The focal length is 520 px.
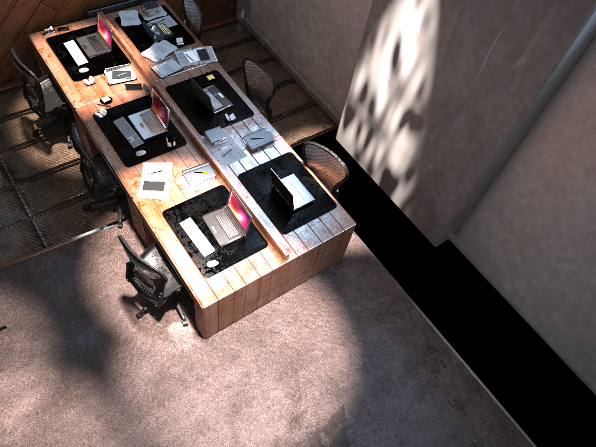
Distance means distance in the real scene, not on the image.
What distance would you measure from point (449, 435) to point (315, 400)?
1.30 m

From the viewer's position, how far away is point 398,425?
483cm

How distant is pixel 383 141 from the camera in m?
5.82

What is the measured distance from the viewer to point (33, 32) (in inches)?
244

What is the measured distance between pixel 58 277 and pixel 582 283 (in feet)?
16.7

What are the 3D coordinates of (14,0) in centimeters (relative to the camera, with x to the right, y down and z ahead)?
(-319, -250, 581)

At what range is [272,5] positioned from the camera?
711cm

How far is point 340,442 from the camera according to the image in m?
4.68

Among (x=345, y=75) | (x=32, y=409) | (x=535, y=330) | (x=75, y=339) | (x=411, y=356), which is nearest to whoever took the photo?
(x=32, y=409)

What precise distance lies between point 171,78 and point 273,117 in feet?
4.82

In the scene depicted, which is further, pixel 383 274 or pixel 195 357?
pixel 383 274

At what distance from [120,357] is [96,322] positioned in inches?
17.5

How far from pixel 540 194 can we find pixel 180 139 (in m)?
3.61

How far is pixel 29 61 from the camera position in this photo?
6.45 metres

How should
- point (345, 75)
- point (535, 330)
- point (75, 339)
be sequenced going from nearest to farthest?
point (75, 339) → point (535, 330) → point (345, 75)

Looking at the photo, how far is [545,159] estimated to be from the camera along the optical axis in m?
4.57

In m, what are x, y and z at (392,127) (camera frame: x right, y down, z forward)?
(1.02, -1.04, 5.58)

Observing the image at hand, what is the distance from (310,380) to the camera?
4963 mm

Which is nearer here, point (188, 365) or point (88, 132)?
point (188, 365)

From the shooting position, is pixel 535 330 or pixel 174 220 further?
pixel 535 330

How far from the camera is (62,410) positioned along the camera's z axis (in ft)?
14.9

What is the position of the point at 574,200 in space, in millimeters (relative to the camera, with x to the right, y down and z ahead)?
(2412, -200, 4499)

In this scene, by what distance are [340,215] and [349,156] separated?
5.53ft
